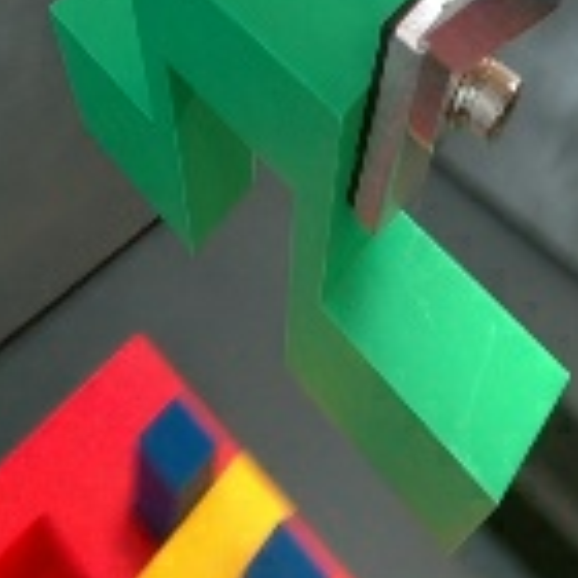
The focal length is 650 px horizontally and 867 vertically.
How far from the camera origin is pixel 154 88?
0.164m

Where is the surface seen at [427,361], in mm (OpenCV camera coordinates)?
(32, 12, 158)

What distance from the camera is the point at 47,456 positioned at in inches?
14.10

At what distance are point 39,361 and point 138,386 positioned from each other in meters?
0.103

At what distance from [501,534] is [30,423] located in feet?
1.035

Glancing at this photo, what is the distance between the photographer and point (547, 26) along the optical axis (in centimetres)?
62.2

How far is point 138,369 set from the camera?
0.399 m

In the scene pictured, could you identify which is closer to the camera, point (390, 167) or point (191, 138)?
point (390, 167)

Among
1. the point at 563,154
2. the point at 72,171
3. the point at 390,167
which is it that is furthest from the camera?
the point at 563,154

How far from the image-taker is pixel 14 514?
338mm

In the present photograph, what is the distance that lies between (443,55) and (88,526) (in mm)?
301

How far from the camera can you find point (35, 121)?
451 mm

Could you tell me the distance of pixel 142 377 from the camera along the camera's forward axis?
0.397 m

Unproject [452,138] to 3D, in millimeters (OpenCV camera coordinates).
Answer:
(159, -112, 643)

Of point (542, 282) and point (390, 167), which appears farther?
point (542, 282)

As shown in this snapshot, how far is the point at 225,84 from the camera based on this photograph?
136 mm

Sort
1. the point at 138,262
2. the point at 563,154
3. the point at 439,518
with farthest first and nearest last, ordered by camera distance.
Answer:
the point at 563,154 → the point at 138,262 → the point at 439,518

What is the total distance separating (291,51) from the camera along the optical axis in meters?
0.118

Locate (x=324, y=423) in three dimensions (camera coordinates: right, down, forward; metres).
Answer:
(0.024, 0.071, 0.474)

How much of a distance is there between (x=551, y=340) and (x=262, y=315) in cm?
24.3

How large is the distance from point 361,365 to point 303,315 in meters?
0.019

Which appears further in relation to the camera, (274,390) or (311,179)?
(274,390)
